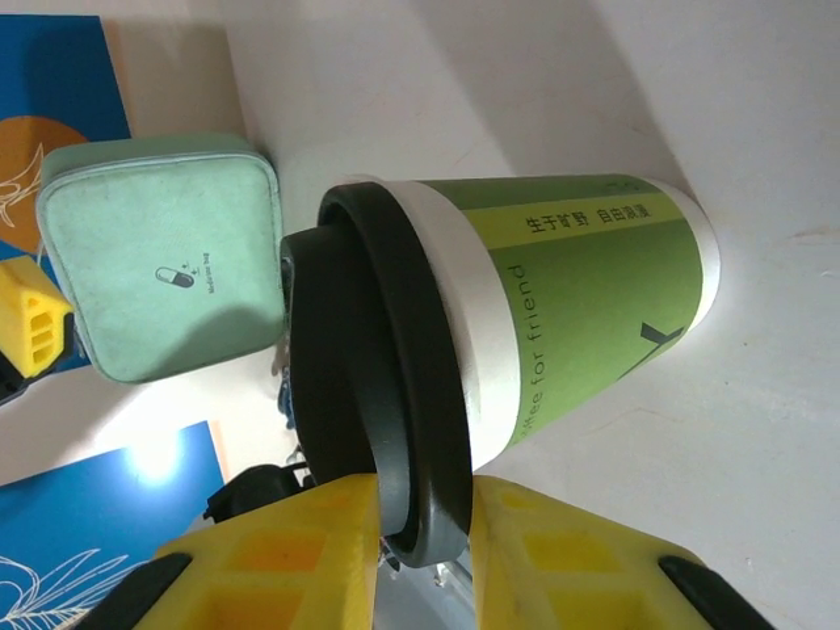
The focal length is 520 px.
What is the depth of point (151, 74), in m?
0.651
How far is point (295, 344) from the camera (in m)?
0.125
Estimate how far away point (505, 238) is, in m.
0.118
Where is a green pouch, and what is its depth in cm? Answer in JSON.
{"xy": [162, 226], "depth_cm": 52.2}
